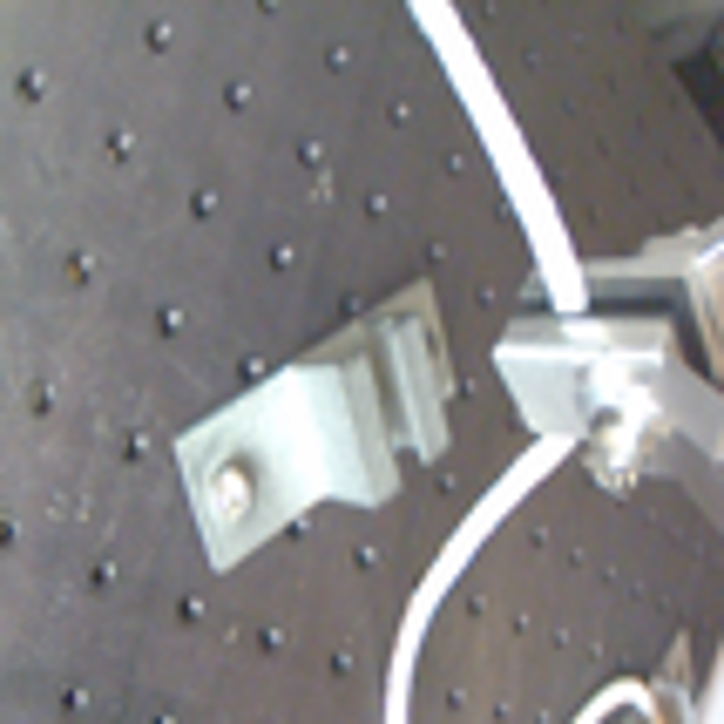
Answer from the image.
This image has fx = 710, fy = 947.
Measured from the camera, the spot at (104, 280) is 16.5 cm away.
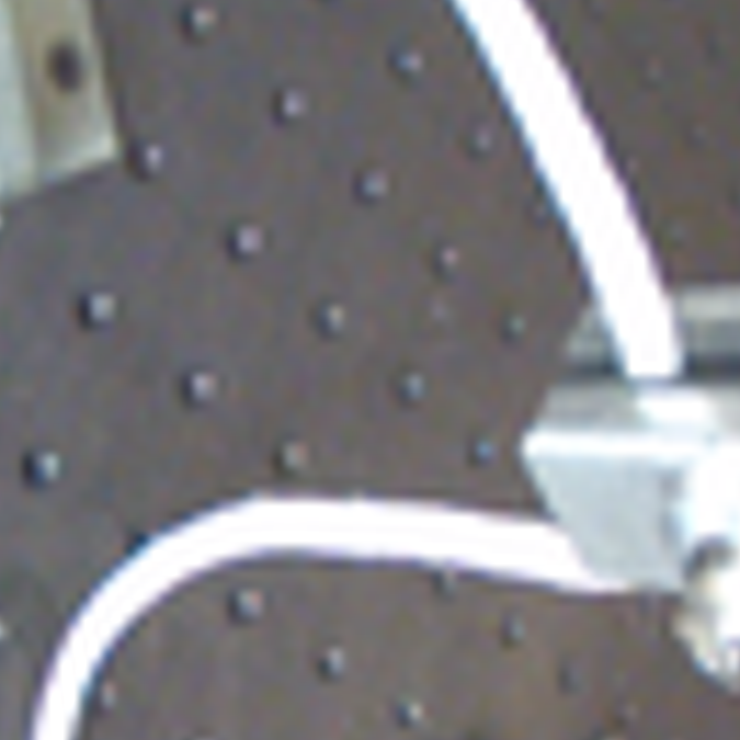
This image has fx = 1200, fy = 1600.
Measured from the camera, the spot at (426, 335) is 27.7 cm away.
